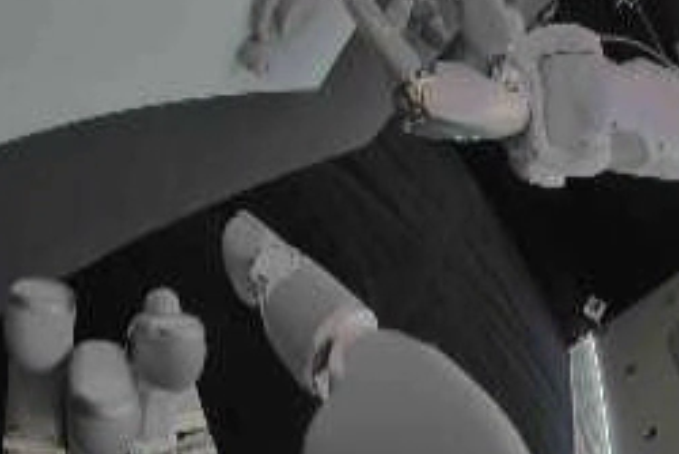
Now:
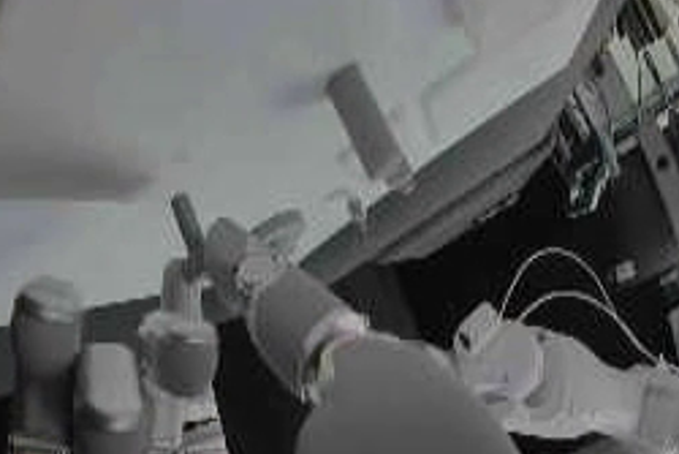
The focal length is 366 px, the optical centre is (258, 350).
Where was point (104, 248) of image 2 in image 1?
[89, 2]
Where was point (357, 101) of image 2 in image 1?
out of view
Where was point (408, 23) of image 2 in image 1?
out of view
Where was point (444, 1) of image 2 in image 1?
out of view
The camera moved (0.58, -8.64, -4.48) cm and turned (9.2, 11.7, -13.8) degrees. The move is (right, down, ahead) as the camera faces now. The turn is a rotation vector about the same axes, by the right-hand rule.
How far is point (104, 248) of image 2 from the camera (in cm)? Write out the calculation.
In image 1: (89, 2)
Lens distortion: too large to triangulate
Depth by eye ≈ 18.3 cm
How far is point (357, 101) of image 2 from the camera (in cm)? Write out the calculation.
In image 1: out of view, so can't triangulate
Depth by eye ≈ 12.9 cm
